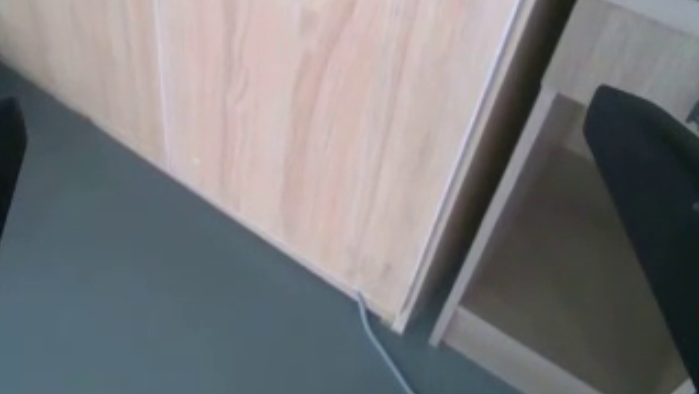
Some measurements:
the surface at column 511, row 344 → the surface at column 218, row 271 length - 42 centimetres
the surface at column 165, row 375 depth estimate - 98 centimetres
Euclidean the surface at column 165, row 375–the surface at column 640, row 16 - 73 centimetres
sensor-to-surface at column 640, row 16 distance - 60 centimetres
range to the surface at column 267, row 340 - 103 centimetres
depth at the surface at column 218, row 271 - 107 centimetres
the surface at column 317, row 269 depth (from camera) - 105 centimetres
the surface at column 23, row 346 camera range - 96 centimetres
